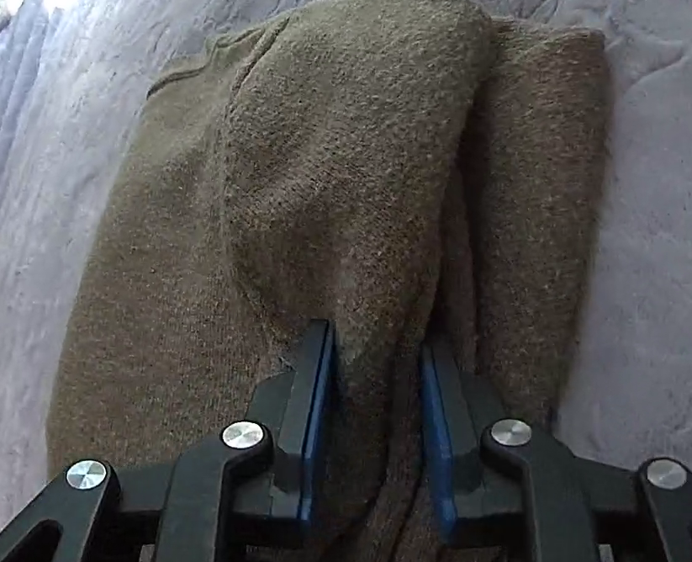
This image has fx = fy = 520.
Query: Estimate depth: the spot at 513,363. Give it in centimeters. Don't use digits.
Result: eleven centimetres
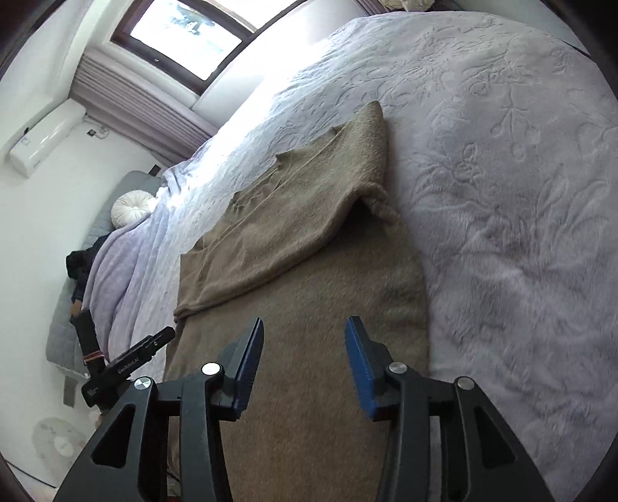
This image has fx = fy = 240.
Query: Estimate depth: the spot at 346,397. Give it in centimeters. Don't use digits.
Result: eleven centimetres
